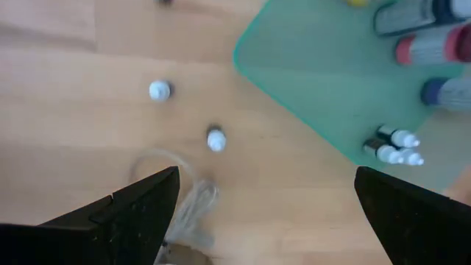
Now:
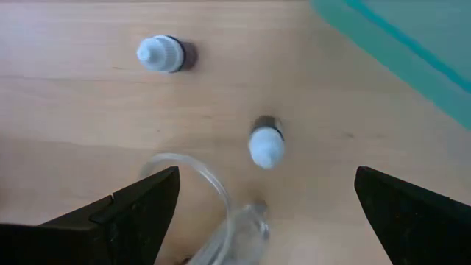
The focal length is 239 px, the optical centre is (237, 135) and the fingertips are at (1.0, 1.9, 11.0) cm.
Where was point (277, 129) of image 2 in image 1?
[221, 132]
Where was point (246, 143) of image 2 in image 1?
[204, 141]
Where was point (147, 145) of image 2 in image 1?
[136, 145]
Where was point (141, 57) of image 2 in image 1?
[153, 94]
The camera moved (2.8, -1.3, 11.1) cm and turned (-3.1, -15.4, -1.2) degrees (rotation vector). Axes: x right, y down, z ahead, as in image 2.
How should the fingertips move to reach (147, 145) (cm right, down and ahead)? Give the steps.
Match in image 1: (136, 145)
Lens distortion: small
Without the rotation = (136, 145) rotated by (3.1, 15.4, 1.2) degrees = (206, 130)
Disparity in x = 206 − 147 = 59 px
Pixels from centre = 206 − 237 = -31 px
Depth = (focal length × move right − pixels from centre × move ahead) ÷ disparity = (239 × 2.8 − (-31) × 11.1) ÷ 59 = (669.2 − (-344.1)) ÷ 59 = 1013.3 ÷ 59 = 17.2 cm
Right of the camera = (x − centre x) × depth ÷ focal length = (147 − 237) × 17.2 ÷ 239 = -6.5 cm
Down from the camera = (y − centre y) × depth ÷ focal length = (145 − 135) × 17.2 ÷ 239 = 0.7 cm
Offset = (right, down, depth) − fingertips = (-6.5, 0.7, 17.2) − (1.0, 1.9, 11.0) = (-7.5, -1.2, 6.2) cm
Between the fingers? no
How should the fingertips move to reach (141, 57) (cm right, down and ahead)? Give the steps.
Match in image 1: (153, 94)
Lens distortion: small
Without the rotation = (153, 94) rotated by (3.1, 15.4, 1.2) degrees = (221, 82)
Disparity in x = 221 − 141 = 80 px
Pixels from centre = 221 − 237 = -16 px
Depth = (focal length × move right − pixels from centre × move ahead) ÷ disparity = (239 × 2.8 − (-16) × 11.1) ÷ 80 = (669.2 − (-177.6)) ÷ 80 = 846.8 ÷ 80 = 10.6 cm
Right of the camera = (x − centre x) × depth ÷ focal length = (141 − 237) × 10.6 ÷ 239 = -4.3 cm
Down from the camera = (y − centre y) × depth ÷ focal length = (57 − 135) × 10.6 ÷ 239 = -3.5 cm
Offset = (right, down, depth) − fingertips = (-4.3, -3.5, 10.6) − (1.0, 1.9, 11.0) = (-5.3, -5.4, -0.4) cm
Between the fingers? no
